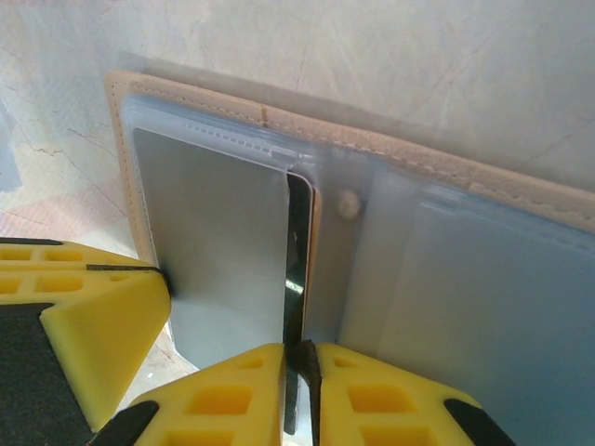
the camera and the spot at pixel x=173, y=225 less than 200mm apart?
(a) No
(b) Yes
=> b
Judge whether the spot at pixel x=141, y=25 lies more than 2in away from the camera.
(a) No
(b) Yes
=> b
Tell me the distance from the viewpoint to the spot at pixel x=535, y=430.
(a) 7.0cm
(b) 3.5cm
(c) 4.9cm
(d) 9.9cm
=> a
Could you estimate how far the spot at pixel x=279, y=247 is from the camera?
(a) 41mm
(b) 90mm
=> b
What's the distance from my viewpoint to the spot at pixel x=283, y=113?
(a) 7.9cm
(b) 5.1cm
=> a
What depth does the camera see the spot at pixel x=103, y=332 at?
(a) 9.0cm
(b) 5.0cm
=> a
